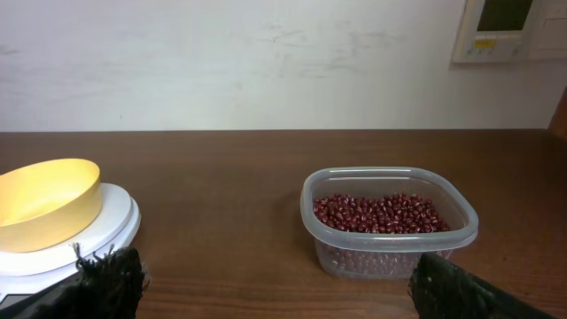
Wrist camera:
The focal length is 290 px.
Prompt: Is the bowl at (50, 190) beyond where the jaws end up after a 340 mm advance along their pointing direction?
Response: no

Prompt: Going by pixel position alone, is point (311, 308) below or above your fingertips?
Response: below

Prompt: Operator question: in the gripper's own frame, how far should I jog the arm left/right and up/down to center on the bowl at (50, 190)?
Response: left by 280 mm, down by 107 mm

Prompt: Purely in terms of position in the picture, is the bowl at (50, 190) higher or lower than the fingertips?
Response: higher

